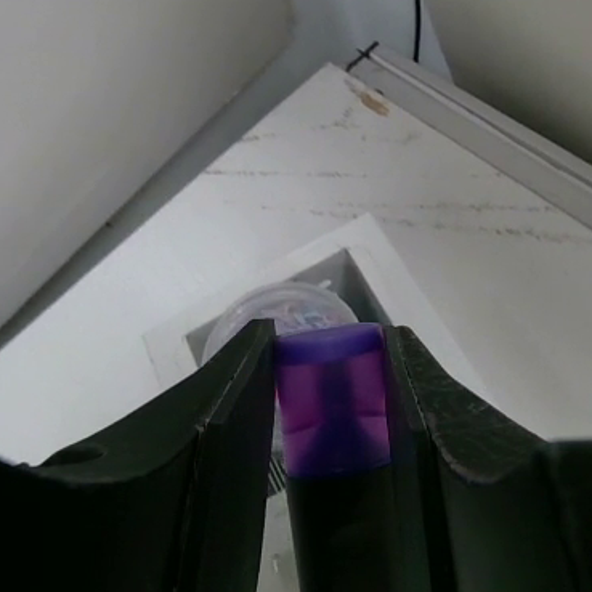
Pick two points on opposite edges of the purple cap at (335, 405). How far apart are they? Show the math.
Physical size ≈ 3.1 cm
Endpoints: (326, 330), (343, 473)
Size in pixels = √((343 - 326)² + (473 - 330)²) = 144 px
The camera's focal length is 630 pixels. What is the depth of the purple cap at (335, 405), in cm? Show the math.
Depth = focal length · physical size / size in pixels = 630 · 3.1 / 144 = 13.6 cm
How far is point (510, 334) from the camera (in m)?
0.362
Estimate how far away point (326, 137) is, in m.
0.454
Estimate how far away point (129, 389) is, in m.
0.394
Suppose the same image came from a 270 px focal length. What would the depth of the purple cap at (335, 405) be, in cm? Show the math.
Depth = focal length · physical size / size in pixels = 270 · 3.1 / 144 = 5.8 cm
